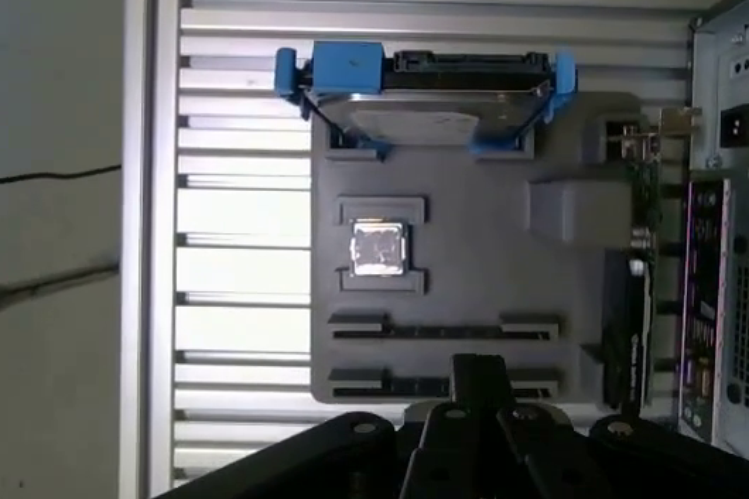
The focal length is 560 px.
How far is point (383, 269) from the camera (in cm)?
35.5
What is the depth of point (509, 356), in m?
0.37
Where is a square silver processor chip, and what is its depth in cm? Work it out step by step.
Pixel: (376, 242)
Endpoints: (351, 248), (406, 248)
Size in the image = 406 − 351 = 55 px
True size ≈ 3.5 cm
Depth = focal length × true size ÷ size in the image = 560 × 3.5 ÷ 55 = 35.6 cm
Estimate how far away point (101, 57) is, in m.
1.21
